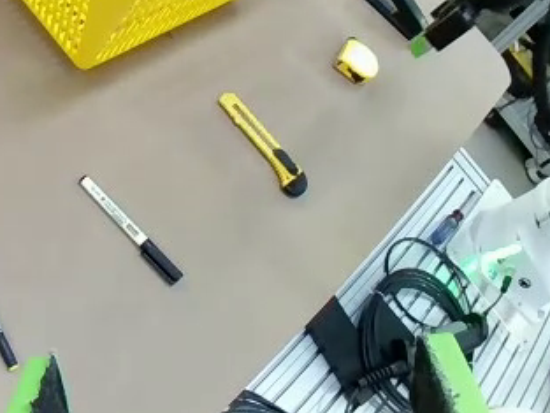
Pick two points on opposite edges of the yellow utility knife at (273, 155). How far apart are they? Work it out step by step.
Physical span ≈ 14.2 cm
Opposite edges: (229, 94), (301, 193)
Apparent span = √((301 − 229)² + (193 − 94)²) = 122 px
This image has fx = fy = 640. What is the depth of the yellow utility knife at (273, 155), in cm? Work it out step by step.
Distance from the camera = focal length × physical span / apparent span = 640 × 14.2 / 122 = 74.5 cm
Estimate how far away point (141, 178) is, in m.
0.65
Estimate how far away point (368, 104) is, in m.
0.84
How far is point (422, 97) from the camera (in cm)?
90.0
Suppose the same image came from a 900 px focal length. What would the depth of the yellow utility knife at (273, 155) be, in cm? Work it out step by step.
Distance from the camera = focal length × physical span / apparent span = 900 × 14.2 / 122 = 104.8 cm
